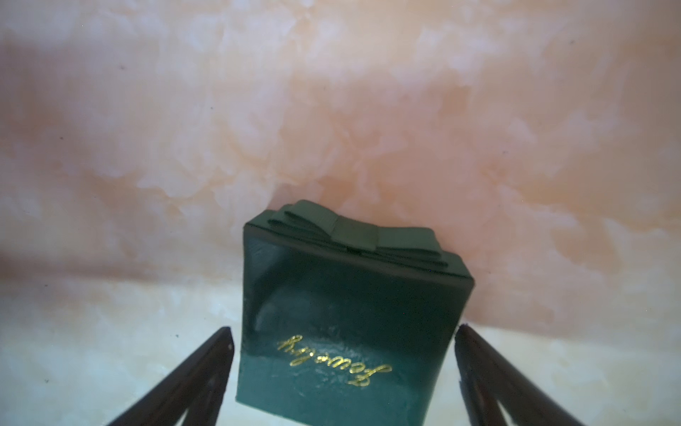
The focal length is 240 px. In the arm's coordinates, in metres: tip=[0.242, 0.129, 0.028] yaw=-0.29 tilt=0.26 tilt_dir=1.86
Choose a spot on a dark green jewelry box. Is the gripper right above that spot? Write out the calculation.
Dark green jewelry box: pixel (370, 361)
Where the gripper would land: (343, 342)
Offset right in the picture ≈ 0.011 m
Offset up in the picture ≈ 0.002 m
Picture right, in the arm's axes = (cos(yaw), sin(yaw)) = (cos(-0.29), sin(-0.29)) = (0.958, -0.286)
Picture up, in the arm's axes = (-sin(yaw), cos(yaw)) = (0.286, 0.958)
Move = offset right × picture right + offset up × picture up = 0.011 × (0.958, -0.286) + 0.002 × (0.286, 0.958) = (0.011, -0.001) m
New position = tip + move = (0.242, 0.129) + (0.011, -0.001) = (0.253, 0.128) m
Length of the move = √(0.011² + (-0.001)²) = 0.011 m
Lined up (within 0.02 m)? 0.011 < 0.02, so yes
